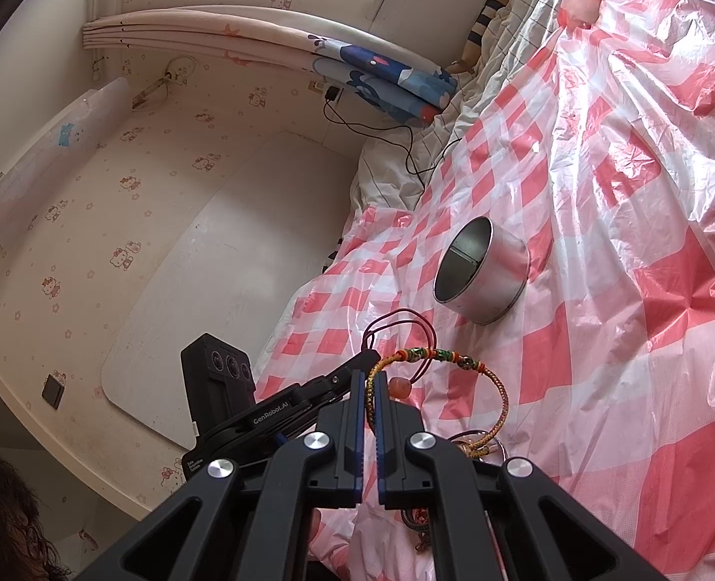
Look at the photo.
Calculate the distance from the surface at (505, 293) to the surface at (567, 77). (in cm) 31.0 cm
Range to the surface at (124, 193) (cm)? 94.0 cm
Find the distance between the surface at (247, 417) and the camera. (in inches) 6.9 in
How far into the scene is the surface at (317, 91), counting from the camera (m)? 1.117 m
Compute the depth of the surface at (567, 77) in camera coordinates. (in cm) 25.2 cm
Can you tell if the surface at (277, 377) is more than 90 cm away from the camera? no
